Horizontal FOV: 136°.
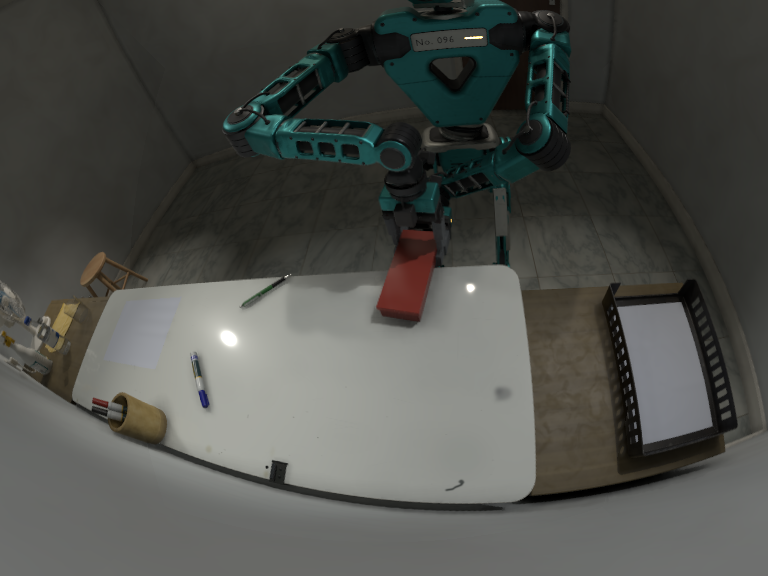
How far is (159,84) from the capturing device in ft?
6.938

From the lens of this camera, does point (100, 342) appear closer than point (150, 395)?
No

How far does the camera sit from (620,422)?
0.453m

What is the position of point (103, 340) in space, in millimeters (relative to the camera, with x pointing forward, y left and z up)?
(747, 890, -167)

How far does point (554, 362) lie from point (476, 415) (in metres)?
0.220

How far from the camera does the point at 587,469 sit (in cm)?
42.7

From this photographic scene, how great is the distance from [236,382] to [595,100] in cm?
306.0

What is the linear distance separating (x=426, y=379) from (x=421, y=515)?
0.218 metres

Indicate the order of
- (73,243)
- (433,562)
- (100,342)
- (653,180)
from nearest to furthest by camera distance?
(433,562), (100,342), (653,180), (73,243)

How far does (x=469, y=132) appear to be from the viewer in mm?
744

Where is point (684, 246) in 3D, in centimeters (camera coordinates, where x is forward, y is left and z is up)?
(124.5, -167.7, 23.2)

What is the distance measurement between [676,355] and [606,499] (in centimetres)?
36.8

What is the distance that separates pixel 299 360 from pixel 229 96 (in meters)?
2.818

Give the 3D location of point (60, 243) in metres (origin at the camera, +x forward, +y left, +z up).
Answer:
(1.525, 2.397, 0.330)

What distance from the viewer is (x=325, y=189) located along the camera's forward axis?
6.883ft

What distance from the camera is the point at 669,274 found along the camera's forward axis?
3.914ft

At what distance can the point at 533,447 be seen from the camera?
0.403 m

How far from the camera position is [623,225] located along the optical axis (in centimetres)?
141.8

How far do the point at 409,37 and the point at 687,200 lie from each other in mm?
1832

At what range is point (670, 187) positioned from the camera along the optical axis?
53.92 inches

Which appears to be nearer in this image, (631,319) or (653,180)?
(631,319)

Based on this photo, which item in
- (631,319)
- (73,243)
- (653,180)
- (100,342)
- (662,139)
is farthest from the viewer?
(73,243)

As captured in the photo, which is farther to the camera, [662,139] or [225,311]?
[662,139]
